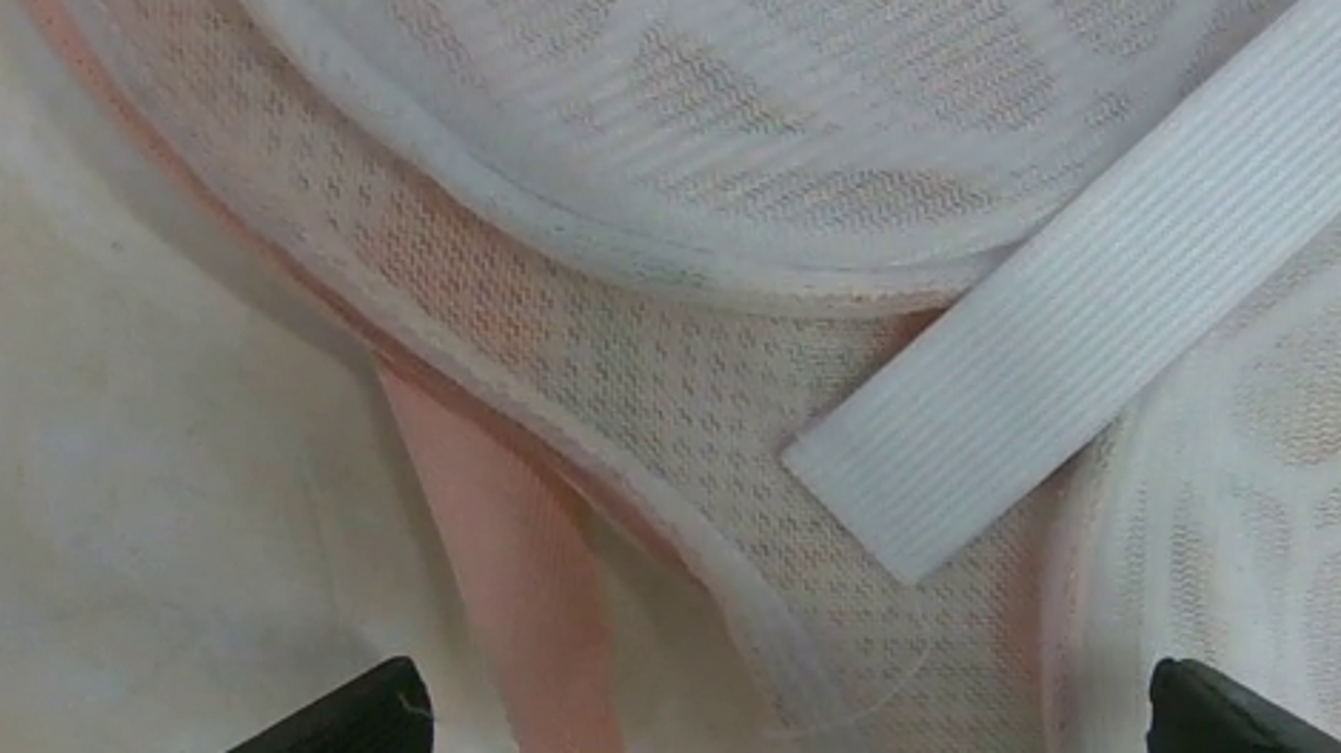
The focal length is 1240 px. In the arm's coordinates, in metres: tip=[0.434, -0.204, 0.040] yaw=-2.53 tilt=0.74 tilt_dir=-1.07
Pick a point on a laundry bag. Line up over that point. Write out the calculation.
Laundry bag: pixel (1253, 260)
Going straight down, the gripper lands at: (789, 690)
Gap right in the picture ≈ 0.053 m
Gap up in the picture ≈ 0.052 m
Picture right, in the arm's axes = (cos(yaw), sin(yaw)) = (cos(-2.53), sin(-2.53)) = (-0.819, -0.574)
Picture up, in the arm's axes = (-sin(yaw), cos(yaw)) = (0.574, -0.819)
Move = gap right × picture right + gap up × picture up = 0.053 × (-0.819, -0.574) + 0.052 × (0.574, -0.819) = (-0.014, -0.073) m
Goal = tip + move = (0.434, -0.204) + (-0.014, -0.073) = (0.420, -0.277) m
Length of the move = √((-0.014)² + (-0.073)²) = 0.074 m
Lined up to begin with (within 0.02 m)? 0.074 ≥ 0.02, so no
